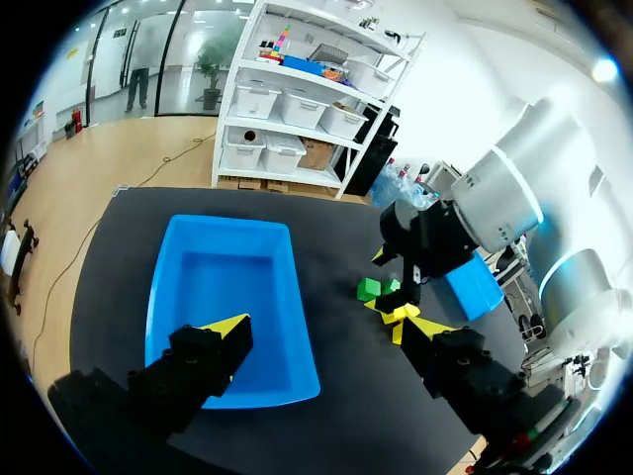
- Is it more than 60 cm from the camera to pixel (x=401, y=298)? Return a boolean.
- false
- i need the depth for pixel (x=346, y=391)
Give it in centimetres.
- 23.2 cm
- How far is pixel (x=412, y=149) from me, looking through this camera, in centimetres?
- 229.2 cm
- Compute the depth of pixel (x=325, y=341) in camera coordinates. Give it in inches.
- 10.8 in
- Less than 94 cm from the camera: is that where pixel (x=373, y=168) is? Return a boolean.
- false
